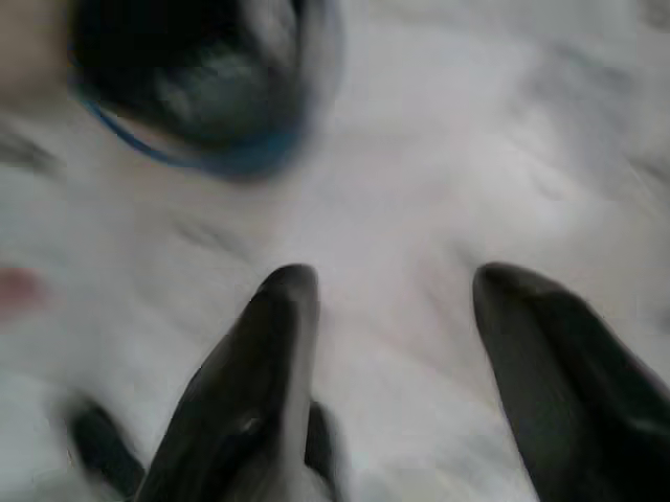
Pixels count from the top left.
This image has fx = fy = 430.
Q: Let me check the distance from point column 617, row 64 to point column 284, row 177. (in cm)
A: 63.1 cm
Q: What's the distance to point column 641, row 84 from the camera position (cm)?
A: 74.1 cm
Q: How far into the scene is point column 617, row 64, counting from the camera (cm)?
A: 74.7 cm
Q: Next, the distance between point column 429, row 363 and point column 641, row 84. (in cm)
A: 62.4 cm
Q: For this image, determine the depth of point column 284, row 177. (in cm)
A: 73.3 cm
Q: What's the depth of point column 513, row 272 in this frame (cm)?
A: 9.0 cm
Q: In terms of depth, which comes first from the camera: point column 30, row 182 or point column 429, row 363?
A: point column 429, row 363
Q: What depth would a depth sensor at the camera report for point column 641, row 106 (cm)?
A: 73.2 cm
